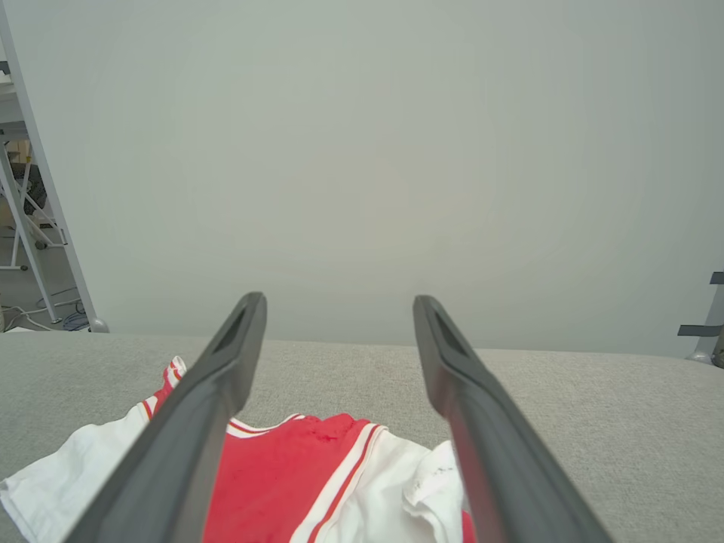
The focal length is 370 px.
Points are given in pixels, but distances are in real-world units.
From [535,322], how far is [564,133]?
30.3 centimetres

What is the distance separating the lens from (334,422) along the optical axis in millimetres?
290

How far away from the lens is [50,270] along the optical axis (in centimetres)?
187.5

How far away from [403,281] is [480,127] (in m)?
0.270

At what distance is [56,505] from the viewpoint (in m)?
0.237

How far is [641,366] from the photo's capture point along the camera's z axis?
1.413ft

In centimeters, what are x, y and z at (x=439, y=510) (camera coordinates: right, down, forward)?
(3.5, 10.8, 17.0)

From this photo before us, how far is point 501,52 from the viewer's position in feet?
1.683

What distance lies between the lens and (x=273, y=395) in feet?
1.180

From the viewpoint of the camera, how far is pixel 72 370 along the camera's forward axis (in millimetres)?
399

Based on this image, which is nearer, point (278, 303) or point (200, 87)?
point (200, 87)

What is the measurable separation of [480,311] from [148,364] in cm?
52.0

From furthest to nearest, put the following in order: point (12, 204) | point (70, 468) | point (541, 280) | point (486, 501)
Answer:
point (12, 204) → point (541, 280) → point (70, 468) → point (486, 501)

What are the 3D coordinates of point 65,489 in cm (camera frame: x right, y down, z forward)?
(-22.0, 16.3, 24.9)

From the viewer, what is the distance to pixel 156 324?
777mm

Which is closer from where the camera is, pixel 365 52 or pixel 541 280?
pixel 365 52

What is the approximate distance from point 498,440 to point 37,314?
1.910m

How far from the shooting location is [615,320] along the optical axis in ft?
2.105

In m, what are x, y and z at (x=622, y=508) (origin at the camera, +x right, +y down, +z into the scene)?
(0.173, 0.158, 0.256)

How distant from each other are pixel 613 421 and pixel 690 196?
410 millimetres

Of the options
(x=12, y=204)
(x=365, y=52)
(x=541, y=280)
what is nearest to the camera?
(x=365, y=52)

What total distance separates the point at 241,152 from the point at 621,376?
60.0 centimetres

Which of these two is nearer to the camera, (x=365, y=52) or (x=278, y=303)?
(x=365, y=52)
